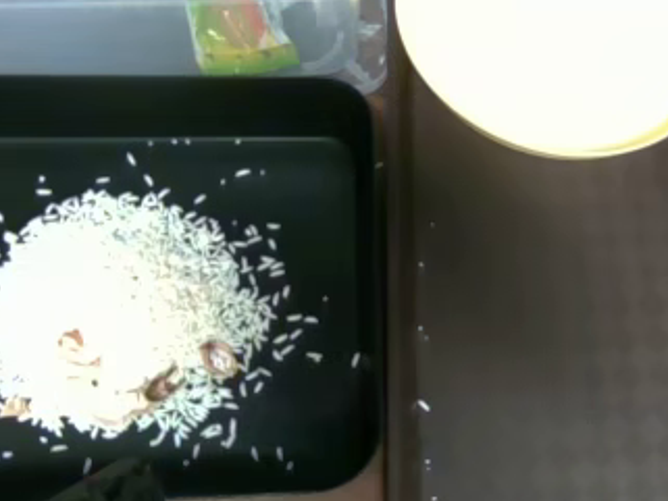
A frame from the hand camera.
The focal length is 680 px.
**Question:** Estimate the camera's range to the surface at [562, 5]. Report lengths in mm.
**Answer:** It's about 381 mm away.

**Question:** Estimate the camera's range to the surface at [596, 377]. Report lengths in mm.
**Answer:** It's about 307 mm away.

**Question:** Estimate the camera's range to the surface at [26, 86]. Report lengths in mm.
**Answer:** It's about 337 mm away.

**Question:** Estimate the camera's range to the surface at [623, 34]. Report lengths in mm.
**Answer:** It's about 370 mm away.

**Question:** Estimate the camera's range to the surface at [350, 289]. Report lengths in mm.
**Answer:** It's about 329 mm away.

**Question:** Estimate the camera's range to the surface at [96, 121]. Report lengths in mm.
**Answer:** It's about 356 mm away.

